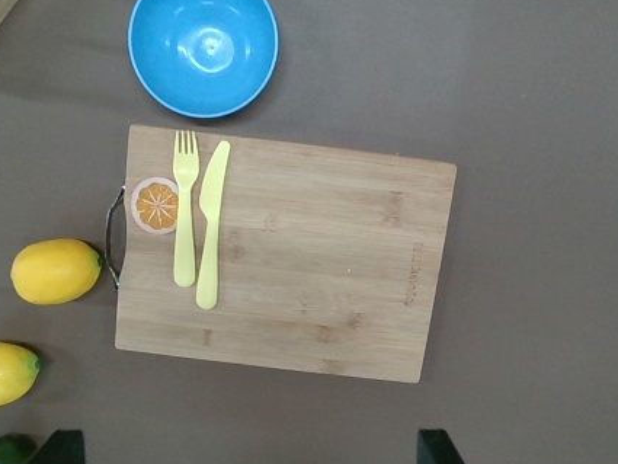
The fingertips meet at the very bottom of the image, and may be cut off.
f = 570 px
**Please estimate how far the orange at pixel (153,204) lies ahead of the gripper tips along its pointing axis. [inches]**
16.0 in

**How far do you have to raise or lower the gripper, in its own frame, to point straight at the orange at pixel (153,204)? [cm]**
5.1 cm up

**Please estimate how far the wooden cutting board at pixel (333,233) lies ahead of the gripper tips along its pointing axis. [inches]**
16.4 in

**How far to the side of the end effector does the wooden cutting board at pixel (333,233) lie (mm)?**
56 mm right

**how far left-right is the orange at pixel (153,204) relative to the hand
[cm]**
12.6 cm left

